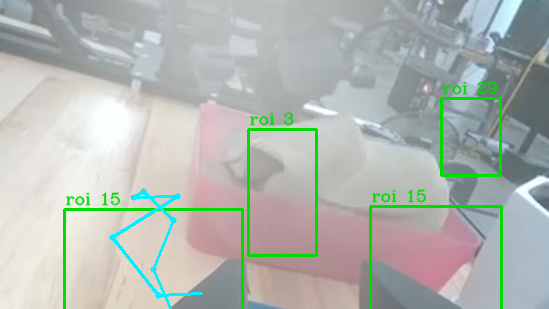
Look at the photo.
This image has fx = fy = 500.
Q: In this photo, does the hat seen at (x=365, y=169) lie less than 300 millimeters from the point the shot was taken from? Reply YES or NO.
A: NO.
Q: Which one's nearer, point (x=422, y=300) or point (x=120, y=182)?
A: Point (x=422, y=300).
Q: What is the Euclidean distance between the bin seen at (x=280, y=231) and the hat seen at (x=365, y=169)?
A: About 94 millimeters.
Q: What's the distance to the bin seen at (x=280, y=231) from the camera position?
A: About 407 millimeters.
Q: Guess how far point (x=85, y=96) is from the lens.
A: About 618 millimeters.
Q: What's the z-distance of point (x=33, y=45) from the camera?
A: About 676 millimeters.
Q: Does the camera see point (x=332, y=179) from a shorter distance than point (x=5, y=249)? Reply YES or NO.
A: NO.
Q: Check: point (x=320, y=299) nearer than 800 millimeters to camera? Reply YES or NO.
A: YES.
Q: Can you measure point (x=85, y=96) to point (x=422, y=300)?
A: About 603 millimeters.
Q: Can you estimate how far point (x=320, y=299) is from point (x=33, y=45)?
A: About 529 millimeters.
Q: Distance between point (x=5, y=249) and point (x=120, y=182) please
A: About 141 millimeters.
